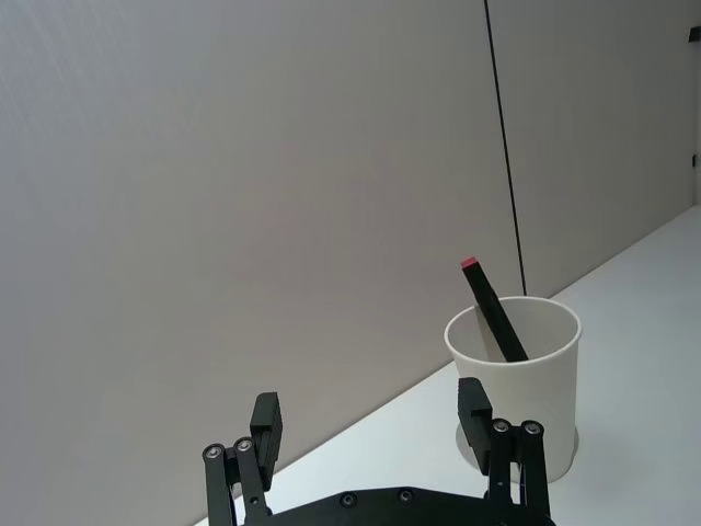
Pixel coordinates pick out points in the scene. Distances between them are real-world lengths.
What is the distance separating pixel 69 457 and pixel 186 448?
7.5 cm

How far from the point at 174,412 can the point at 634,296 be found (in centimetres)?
48.4

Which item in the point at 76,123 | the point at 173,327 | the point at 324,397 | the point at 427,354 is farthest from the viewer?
the point at 427,354

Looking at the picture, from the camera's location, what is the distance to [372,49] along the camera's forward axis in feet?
1.217

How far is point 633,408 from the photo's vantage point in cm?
34.0

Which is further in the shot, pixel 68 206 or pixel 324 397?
pixel 324 397

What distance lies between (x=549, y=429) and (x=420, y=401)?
157 millimetres

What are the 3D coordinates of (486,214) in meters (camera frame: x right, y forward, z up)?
(0.142, 0.455, 0.046)

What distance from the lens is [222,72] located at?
0.312 metres

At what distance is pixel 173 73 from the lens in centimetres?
29.6

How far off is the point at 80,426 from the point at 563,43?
583mm

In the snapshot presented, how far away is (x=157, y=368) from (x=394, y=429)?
206 millimetres

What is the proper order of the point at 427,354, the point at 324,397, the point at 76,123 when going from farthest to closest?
1. the point at 427,354
2. the point at 324,397
3. the point at 76,123

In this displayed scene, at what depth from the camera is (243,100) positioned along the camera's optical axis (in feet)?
1.054

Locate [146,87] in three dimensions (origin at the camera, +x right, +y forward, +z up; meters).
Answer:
(-0.139, 0.288, 0.115)

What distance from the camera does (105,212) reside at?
28.3cm

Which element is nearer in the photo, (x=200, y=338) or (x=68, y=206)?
(x=68, y=206)

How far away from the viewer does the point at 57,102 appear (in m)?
0.265

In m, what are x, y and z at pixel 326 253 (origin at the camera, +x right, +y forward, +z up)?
(-0.021, 0.367, 0.003)

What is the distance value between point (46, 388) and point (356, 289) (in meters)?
0.235

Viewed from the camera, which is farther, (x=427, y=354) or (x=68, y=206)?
(x=427, y=354)

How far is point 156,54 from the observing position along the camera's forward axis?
28.9 cm

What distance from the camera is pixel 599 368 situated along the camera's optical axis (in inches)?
15.35
